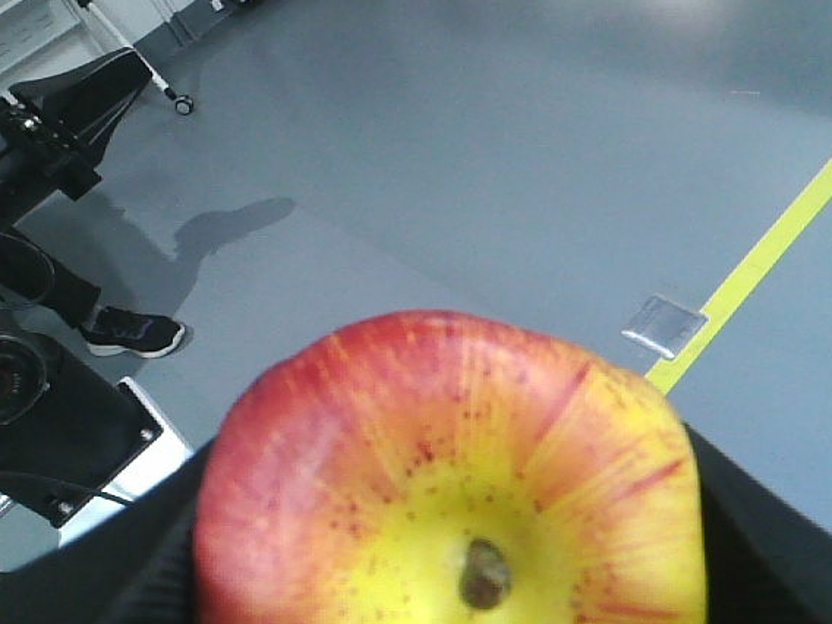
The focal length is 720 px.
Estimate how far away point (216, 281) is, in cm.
199.1
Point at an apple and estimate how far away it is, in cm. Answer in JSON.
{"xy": [443, 487], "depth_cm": 8.8}
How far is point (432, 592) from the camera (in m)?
0.09
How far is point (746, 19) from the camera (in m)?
2.02
